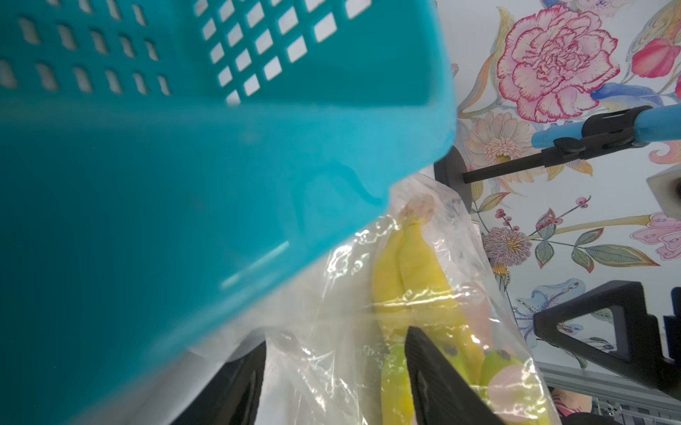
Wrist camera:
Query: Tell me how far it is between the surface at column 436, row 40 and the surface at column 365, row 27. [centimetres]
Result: 2.3
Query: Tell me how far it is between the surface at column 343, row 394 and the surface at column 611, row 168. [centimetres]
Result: 50.8
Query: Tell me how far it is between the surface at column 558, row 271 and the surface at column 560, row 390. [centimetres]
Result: 29.0
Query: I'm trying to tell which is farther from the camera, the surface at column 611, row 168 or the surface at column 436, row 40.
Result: surface at column 611, row 168
